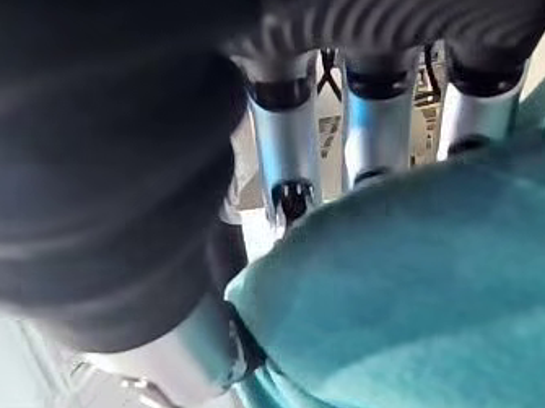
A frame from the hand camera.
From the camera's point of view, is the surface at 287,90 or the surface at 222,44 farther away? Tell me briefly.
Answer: The surface at 287,90, I'd say.
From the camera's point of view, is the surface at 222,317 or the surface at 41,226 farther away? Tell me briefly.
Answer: The surface at 222,317, I'd say.
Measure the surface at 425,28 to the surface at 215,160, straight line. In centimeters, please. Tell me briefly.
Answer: Looks like 3.9 cm.
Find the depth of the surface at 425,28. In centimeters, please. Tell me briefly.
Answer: Close to 8.3 cm.
